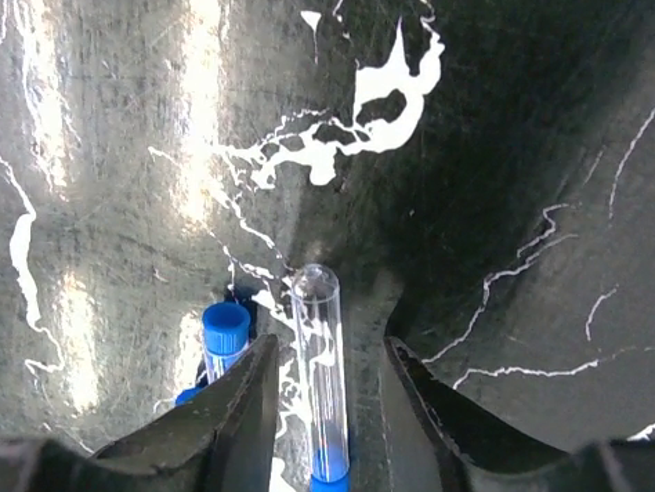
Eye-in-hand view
Prompt: Estimate the distance between the camera and the blue cap @ (225, 319).
[A] 24 cm [B] 15 cm [C] 38 cm
Response: B

Prompt: What's the depth to the tube @ (315, 282)?
[A] 14 cm [B] 146 cm [C] 67 cm [D] 31 cm
Response: A

